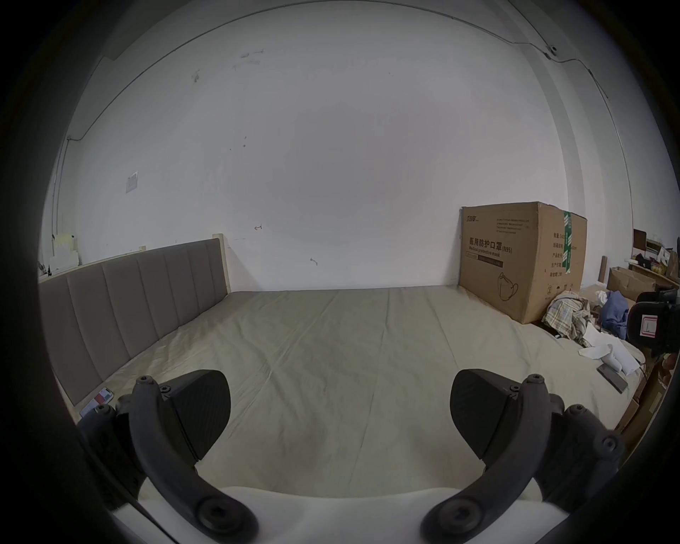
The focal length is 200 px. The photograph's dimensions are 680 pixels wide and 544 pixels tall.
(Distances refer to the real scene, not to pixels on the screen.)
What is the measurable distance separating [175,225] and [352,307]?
1.390m

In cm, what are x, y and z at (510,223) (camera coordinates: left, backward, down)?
(-75.1, -66.0, -21.8)

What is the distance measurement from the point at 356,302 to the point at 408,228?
0.540 meters

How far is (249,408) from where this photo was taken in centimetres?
34.4

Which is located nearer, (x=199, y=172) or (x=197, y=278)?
(x=197, y=278)

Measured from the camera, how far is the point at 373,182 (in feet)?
3.472

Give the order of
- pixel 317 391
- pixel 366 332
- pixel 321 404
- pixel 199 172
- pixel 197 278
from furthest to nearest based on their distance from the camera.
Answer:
pixel 199 172, pixel 197 278, pixel 366 332, pixel 317 391, pixel 321 404

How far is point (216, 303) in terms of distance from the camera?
40.30 inches

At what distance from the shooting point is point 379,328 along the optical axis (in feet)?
2.284

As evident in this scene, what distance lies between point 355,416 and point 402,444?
0.114 m

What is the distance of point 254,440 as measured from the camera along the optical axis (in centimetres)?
26.5

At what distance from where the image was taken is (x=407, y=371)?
461 mm

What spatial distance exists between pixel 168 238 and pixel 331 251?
1276 mm

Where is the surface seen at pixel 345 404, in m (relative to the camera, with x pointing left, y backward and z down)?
(-0.010, -0.372, 0.283)

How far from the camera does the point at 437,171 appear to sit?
40.10 inches

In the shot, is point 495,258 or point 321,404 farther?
point 495,258

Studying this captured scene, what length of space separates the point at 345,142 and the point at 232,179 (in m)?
0.734

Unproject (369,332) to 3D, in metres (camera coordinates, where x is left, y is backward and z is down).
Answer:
(-0.101, -0.677, 0.209)

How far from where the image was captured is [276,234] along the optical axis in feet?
3.749

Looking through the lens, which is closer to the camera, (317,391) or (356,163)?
(317,391)

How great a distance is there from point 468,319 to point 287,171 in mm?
1196

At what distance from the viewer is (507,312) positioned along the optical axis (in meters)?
0.692

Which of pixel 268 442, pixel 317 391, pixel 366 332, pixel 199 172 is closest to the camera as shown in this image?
pixel 268 442
